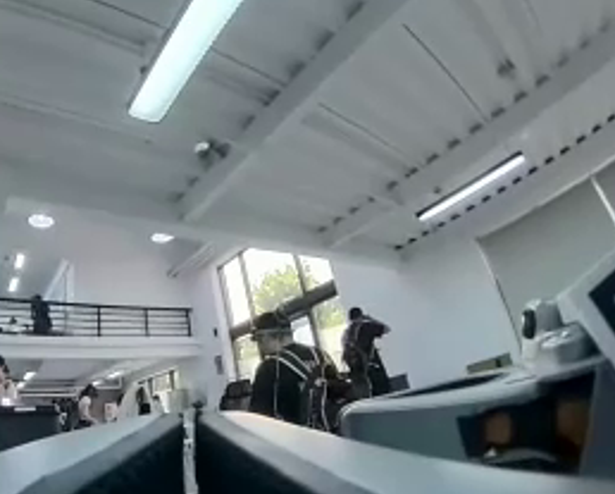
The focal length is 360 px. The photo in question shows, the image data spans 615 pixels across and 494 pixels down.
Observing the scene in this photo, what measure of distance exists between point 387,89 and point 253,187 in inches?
50.51

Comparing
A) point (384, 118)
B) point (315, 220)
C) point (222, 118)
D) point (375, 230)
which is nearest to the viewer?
point (222, 118)

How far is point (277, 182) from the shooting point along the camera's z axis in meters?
3.004

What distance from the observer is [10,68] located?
124.3 centimetres

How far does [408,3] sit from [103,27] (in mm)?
1455

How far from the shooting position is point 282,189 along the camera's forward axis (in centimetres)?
313.1

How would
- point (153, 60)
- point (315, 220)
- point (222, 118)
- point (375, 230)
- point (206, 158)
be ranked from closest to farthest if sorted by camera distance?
1. point (153, 60)
2. point (206, 158)
3. point (222, 118)
4. point (315, 220)
5. point (375, 230)

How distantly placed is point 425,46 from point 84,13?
1.935 metres

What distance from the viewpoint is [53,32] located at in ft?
3.971

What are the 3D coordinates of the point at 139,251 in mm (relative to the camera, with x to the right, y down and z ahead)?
(-2466, 75, 4899)

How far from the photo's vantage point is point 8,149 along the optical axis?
165.5 cm

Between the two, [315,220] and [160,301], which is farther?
[160,301]

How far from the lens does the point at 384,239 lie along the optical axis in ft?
16.573

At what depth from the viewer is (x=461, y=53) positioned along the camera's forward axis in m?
2.255

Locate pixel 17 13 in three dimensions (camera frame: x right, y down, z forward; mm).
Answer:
(-1183, -1064, 1047)

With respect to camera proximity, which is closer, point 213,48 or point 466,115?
point 213,48

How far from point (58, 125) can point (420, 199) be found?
344.6 cm

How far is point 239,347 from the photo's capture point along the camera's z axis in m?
4.933

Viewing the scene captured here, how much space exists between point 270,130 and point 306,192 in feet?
3.928

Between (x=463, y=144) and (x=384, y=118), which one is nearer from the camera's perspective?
(x=384, y=118)

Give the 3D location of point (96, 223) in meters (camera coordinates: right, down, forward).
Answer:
(-1.503, -0.177, 2.268)

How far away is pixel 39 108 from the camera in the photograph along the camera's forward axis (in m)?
1.523

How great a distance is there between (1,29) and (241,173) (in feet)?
5.493
